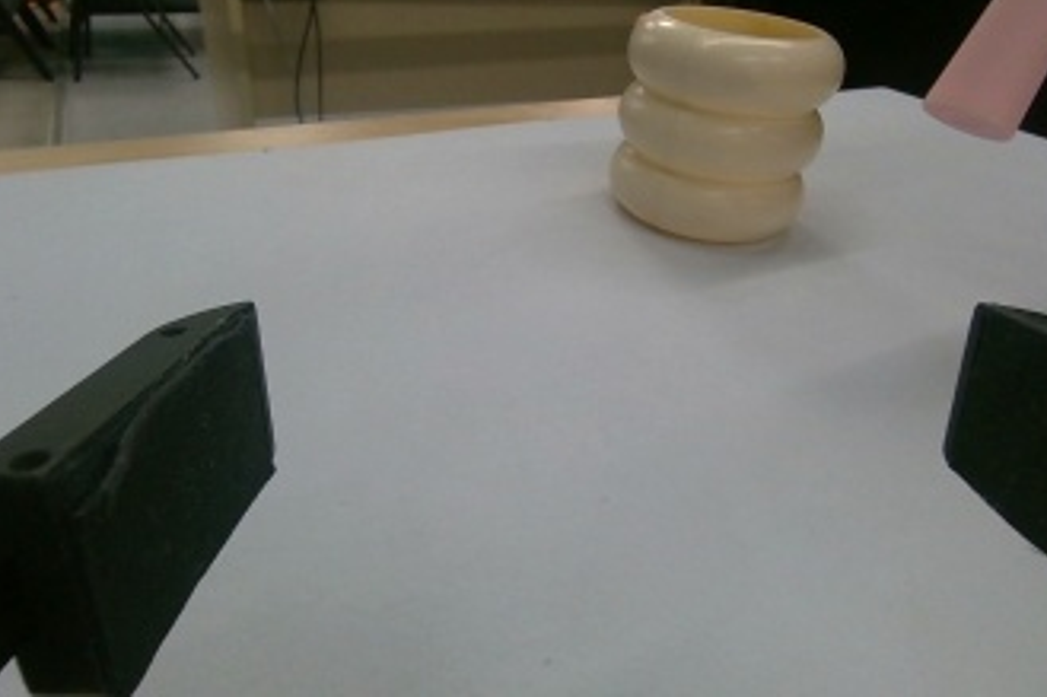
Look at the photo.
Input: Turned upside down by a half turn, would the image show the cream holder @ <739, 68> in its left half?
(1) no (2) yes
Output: 2
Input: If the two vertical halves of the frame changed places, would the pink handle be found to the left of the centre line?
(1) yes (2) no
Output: 1
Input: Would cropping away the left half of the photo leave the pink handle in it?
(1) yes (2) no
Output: 1
